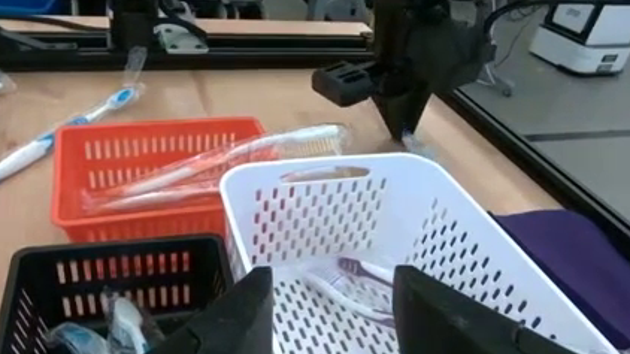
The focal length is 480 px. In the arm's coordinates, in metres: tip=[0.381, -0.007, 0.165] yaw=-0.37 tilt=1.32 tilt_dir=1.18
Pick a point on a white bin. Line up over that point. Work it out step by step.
White bin: pixel (403, 254)
Going straight down, the gripper lands: below the image
Gap right in the image ~ 0.088 m
Gap up in the image ~ 0.184 m
Image right, in the arm's axes = (cos(yaw), sin(yaw)) = (cos(-0.37), sin(-0.37)) = (0.932, -0.362)
Image up, in the arm's axes = (-sin(yaw), cos(yaw)) = (0.362, 0.932)
Move = gap right * image right + gap up * image up = 0.088 * (0.932, -0.362) + 0.184 * (0.362, 0.932) = (0.149, 0.140) m
New position = tip + move = (0.381, -0.007) + (0.149, 0.140) = (0.530, 0.133) m
Length of the move = sqrt(0.149**2 + 0.140**2) = 0.204 m
Already lined up (within 0.02 m)? 0.204 >= 0.02, so no
